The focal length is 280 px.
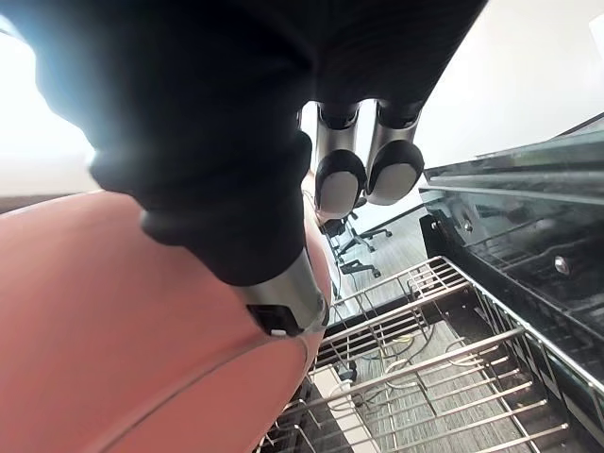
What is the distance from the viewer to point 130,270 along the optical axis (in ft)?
0.281

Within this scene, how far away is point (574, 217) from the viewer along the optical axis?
0.120 m

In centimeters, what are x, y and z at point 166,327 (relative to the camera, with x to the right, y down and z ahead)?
(-4.0, 2.8, 9.0)

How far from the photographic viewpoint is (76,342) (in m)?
0.080

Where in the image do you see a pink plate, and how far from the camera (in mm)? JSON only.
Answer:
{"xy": [112, 320], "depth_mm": 83}

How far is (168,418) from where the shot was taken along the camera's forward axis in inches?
3.80

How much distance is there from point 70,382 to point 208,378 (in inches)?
1.58

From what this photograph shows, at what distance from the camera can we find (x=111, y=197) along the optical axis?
0.283 ft

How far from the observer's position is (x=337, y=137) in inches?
5.13

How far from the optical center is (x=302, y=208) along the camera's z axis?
0.073m

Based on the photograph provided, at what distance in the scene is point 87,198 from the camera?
0.100 m

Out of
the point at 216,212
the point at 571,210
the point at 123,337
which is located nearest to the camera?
the point at 216,212

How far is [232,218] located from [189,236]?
1.1 cm

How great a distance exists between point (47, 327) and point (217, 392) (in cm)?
5.9

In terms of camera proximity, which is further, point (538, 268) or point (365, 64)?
point (538, 268)

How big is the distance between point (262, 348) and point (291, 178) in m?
0.077

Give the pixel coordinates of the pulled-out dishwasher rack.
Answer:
(444, 377)

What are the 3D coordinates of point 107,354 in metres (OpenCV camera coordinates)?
(-0.053, 0.033, 0.081)

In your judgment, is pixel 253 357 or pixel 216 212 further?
pixel 253 357
